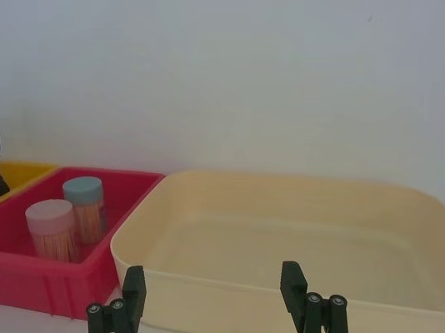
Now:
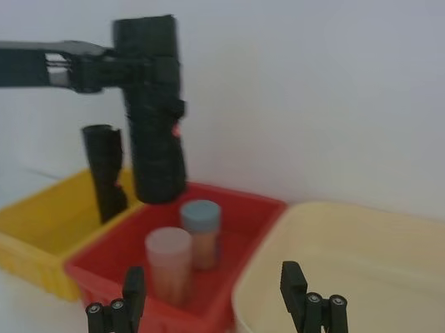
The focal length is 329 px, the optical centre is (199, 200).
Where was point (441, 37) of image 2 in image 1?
[289, 22]
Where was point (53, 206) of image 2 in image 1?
out of view
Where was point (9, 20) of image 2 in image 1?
out of view
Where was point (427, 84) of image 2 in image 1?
[285, 61]
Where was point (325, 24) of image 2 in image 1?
[199, 11]
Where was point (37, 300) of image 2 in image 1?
out of view
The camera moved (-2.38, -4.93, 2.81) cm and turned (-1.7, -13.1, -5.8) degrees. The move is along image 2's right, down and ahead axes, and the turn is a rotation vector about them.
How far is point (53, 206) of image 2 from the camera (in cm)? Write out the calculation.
In image 1: out of view, so can't triangulate
Depth by eye ≈ 53.2 cm
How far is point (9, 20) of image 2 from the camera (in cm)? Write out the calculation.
In image 1: out of view, so can't triangulate
Depth by eye ≈ 58.1 cm
